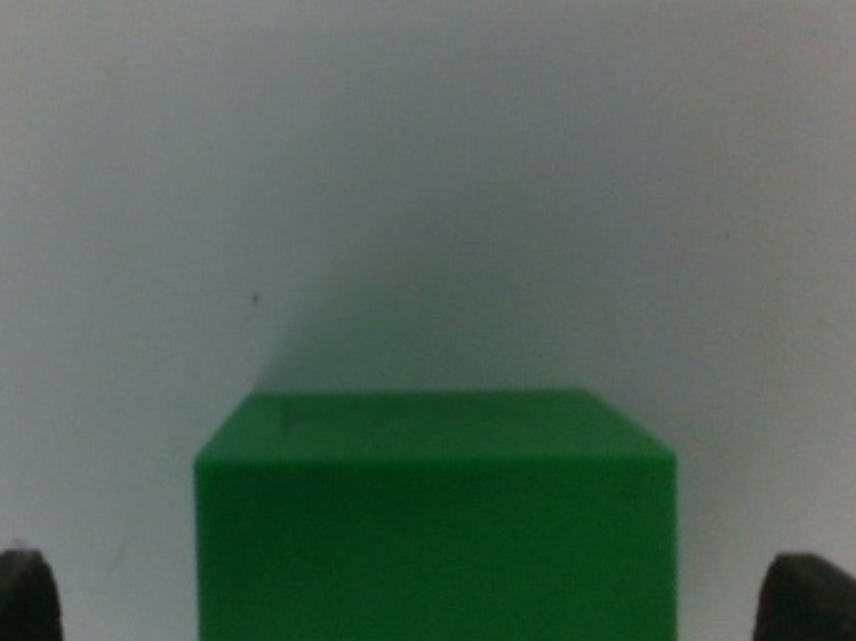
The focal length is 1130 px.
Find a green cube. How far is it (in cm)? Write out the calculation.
Location: (437, 525)
Edges: (198, 593), (675, 593)
Span in the image = 675 - 198 = 477 px
Real span: about 5.0 cm
Depth = focal length * real span / span in the image = 1130 * 5.0 / 477 = 11.8 cm
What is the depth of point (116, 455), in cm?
16.6
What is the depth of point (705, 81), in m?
0.16
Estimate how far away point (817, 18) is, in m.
0.16
